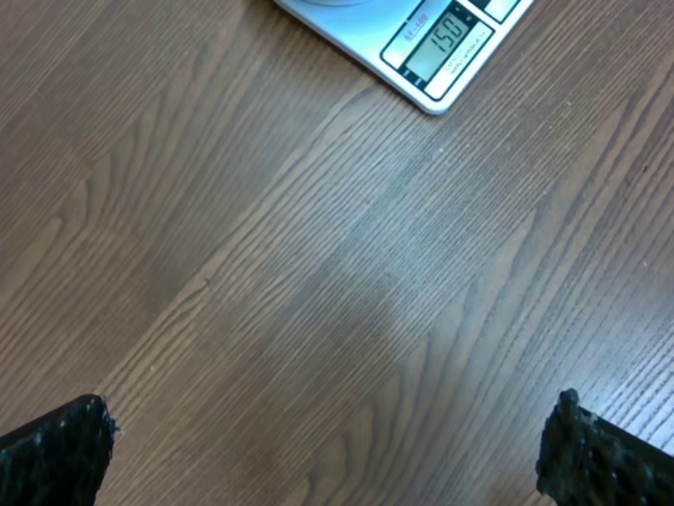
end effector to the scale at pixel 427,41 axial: 12 in
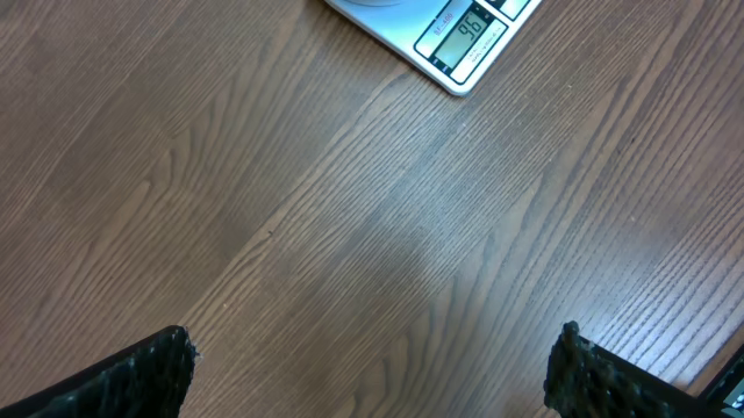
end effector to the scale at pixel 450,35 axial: 12 in
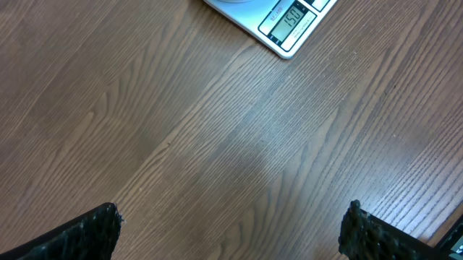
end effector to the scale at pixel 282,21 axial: 12 in
